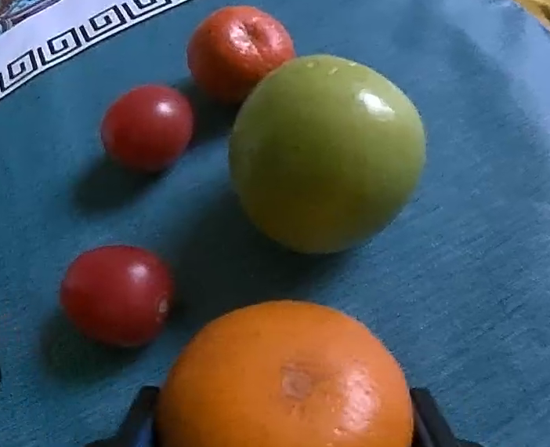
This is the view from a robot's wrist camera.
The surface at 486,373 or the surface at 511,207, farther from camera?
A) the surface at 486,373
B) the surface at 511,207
B
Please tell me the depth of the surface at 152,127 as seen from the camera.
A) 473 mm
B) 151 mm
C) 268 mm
B
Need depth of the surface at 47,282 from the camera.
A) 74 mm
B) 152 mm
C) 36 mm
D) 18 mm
B
